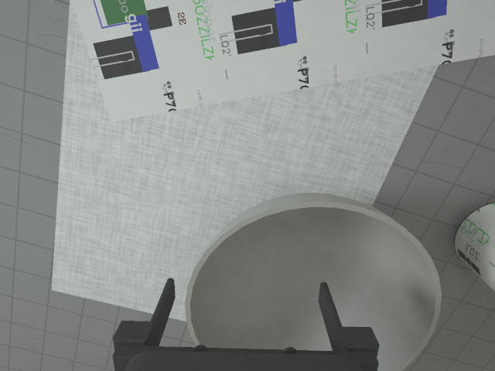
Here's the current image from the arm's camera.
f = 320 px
From the fingertips, the distance to the bowl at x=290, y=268 comes to 7.7 cm.
From the fingertips, the distance to the point at x=52, y=349 comes to 22.6 cm.
From the fingertips, the distance to the point at x=117, y=114 comes to 13.6 cm.
From the fingertips, the distance to the point at x=436, y=347 comes to 20.7 cm.
